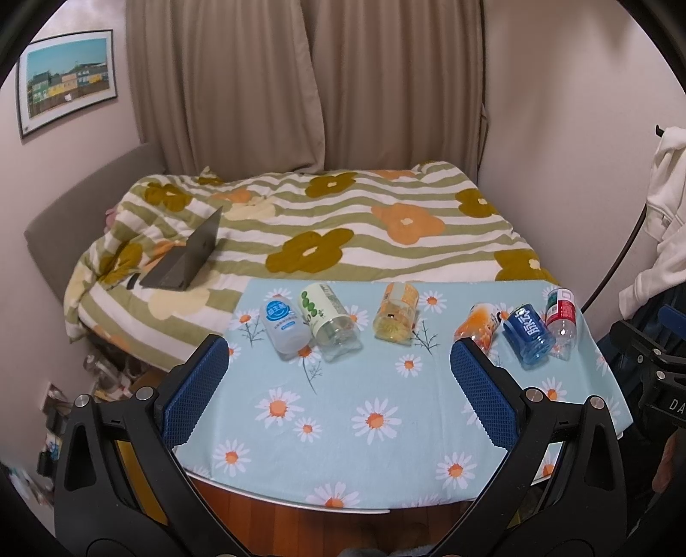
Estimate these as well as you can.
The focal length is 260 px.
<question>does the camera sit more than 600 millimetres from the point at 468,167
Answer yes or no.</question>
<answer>yes</answer>
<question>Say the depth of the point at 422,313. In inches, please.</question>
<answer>It's roughly 17.4 inches from the lens.</answer>
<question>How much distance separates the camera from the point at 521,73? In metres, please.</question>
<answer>Close to 0.774 metres.</answer>
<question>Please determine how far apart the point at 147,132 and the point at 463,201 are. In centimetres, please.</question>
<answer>The distance is about 197.6 centimetres.</answer>
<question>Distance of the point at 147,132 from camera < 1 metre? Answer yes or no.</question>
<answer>no</answer>
